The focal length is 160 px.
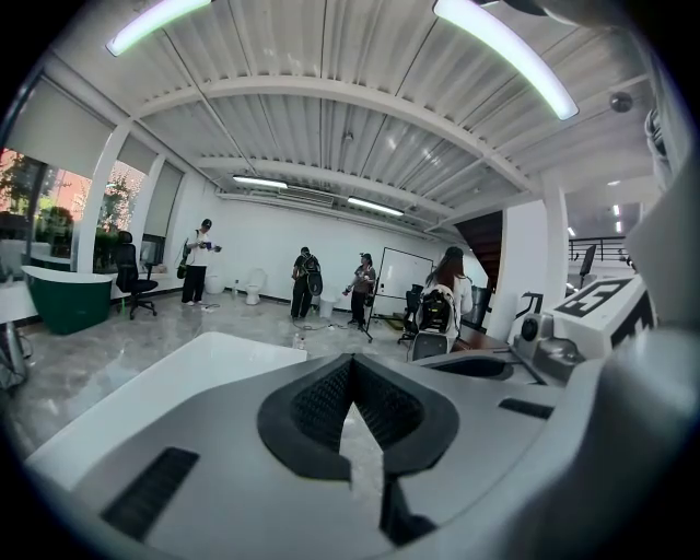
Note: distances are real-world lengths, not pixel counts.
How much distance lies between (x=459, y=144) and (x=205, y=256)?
420.0 centimetres

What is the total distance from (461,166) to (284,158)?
277.9 centimetres

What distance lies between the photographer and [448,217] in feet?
10.098

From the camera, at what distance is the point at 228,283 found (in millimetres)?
3843

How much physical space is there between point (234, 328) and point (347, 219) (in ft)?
11.420

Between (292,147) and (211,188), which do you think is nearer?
(292,147)

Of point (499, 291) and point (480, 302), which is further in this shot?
point (480, 302)

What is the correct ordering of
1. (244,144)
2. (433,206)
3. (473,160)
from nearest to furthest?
(473,160), (244,144), (433,206)

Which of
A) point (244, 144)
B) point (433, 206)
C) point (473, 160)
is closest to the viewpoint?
point (473, 160)

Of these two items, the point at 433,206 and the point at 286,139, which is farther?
the point at 433,206

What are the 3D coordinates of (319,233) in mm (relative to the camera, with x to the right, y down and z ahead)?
(-782, -1081, 4148)

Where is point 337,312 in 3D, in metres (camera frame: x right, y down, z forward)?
(-0.338, 0.974, 4.266)

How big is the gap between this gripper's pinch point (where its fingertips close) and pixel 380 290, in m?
2.895

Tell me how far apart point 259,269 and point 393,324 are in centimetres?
352.0

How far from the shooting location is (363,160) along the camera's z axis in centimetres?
223.3

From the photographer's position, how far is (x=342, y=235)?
423.8 centimetres

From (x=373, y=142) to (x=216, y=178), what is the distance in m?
3.678

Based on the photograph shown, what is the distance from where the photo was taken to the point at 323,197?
345.4 centimetres

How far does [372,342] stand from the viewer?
2.721 m

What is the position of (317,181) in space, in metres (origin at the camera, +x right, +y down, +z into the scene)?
(-0.669, -1.946, 3.099)

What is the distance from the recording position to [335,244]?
422.0 cm

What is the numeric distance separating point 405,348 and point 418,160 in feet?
9.840

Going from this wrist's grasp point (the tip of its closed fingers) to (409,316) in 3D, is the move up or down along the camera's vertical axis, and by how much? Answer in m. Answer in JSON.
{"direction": "down", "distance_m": 0.706}

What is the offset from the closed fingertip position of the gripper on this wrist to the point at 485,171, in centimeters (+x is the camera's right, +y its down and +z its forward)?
(185.1, -149.4, 155.9)

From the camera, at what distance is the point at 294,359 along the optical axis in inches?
38.43

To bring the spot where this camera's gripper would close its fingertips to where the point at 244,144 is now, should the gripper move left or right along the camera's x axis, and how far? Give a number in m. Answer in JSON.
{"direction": "left", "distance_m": 1.738}

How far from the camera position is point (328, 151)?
2.138 meters
